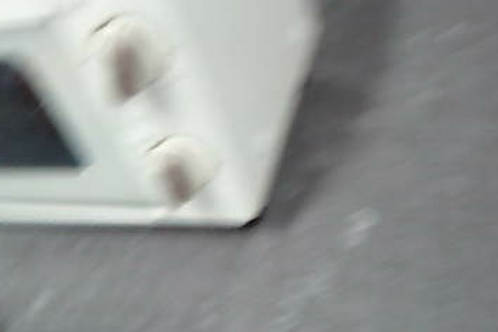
Tell me the distance from the camera to the knob seen at column 183, row 170. Tell me briefly.
Answer:
About 34.8 cm.
The knob seen at column 183, row 170 — how wide is it in reality? Tell me briefly.
Answer:
roughly 2.9 cm
